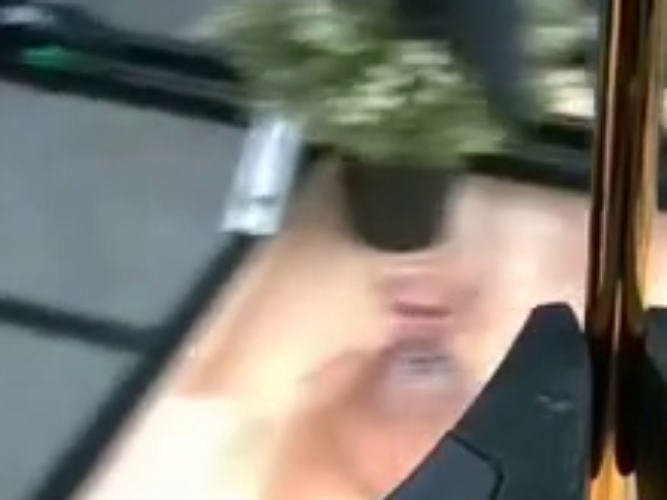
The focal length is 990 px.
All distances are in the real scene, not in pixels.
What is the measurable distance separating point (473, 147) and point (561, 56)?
0.067 metres

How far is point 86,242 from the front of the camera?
2002 mm

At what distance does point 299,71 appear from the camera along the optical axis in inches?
17.84

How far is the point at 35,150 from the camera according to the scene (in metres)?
2.272

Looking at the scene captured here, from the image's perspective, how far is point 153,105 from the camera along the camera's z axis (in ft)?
2.236

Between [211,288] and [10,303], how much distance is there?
4.644 feet

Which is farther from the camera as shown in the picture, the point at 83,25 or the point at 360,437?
the point at 83,25

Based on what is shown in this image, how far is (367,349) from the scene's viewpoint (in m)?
0.491

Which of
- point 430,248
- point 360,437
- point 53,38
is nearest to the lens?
point 360,437

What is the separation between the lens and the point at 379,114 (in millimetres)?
434

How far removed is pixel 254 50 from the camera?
46.7 centimetres

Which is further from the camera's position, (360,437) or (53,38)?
(53,38)

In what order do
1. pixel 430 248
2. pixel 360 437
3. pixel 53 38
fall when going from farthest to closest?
1. pixel 53 38
2. pixel 430 248
3. pixel 360 437

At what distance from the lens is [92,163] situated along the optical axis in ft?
7.322

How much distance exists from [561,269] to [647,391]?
0.470 metres

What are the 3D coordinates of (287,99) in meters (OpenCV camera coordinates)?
(-0.019, -0.069, 0.460)

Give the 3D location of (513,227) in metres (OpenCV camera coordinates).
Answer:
(0.107, -0.014, 0.579)

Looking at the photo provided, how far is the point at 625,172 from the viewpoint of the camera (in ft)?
0.303

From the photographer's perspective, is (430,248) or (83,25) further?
(83,25)

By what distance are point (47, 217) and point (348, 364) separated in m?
1.682

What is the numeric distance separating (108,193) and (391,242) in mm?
1664

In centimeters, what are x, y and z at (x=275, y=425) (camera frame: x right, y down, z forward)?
(-2.2, 7.5, 44.9)
